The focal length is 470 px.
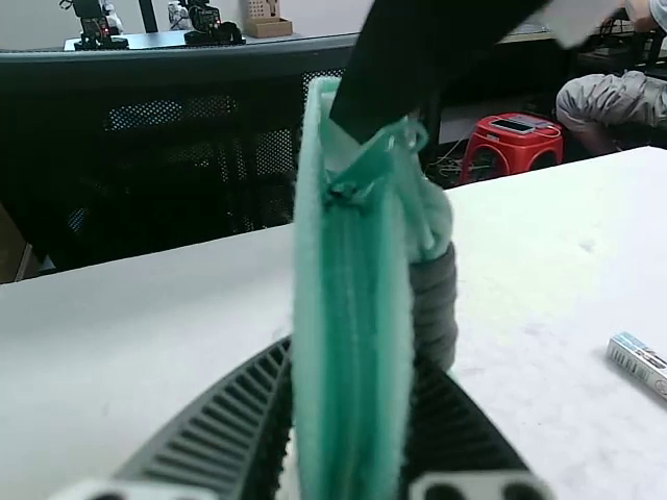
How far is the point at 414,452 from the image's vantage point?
3.76 inches

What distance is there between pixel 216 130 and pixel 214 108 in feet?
0.097

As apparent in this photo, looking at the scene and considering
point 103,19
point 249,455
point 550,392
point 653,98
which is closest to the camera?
point 249,455

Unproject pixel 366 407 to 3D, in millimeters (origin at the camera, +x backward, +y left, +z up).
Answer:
(-105, -7, -34)

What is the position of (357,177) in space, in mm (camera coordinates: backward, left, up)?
(-115, -6, 19)

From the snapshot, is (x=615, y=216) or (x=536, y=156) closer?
(x=615, y=216)

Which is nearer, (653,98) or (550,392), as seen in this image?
(550,392)

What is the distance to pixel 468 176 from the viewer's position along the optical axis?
1964mm

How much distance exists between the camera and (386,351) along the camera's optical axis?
0.106 m

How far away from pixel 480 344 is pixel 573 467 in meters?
0.113

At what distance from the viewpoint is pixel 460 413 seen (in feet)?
0.341

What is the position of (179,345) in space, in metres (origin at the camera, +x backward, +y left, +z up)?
(-0.363, 0.119, -0.071)

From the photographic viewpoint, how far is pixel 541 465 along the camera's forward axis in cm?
28.2

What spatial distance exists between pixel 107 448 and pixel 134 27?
1.990 metres

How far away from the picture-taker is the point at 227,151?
21.04 inches

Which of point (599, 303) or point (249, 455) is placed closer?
point (249, 455)

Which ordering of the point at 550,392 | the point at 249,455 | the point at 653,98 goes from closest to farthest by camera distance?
the point at 249,455
the point at 550,392
the point at 653,98

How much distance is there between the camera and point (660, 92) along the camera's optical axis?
150.7 cm

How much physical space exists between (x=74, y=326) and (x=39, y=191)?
0.209m

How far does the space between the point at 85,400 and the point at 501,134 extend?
1.778 m

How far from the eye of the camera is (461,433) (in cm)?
9.8

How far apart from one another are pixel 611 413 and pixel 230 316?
283 millimetres

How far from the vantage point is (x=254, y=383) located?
110mm
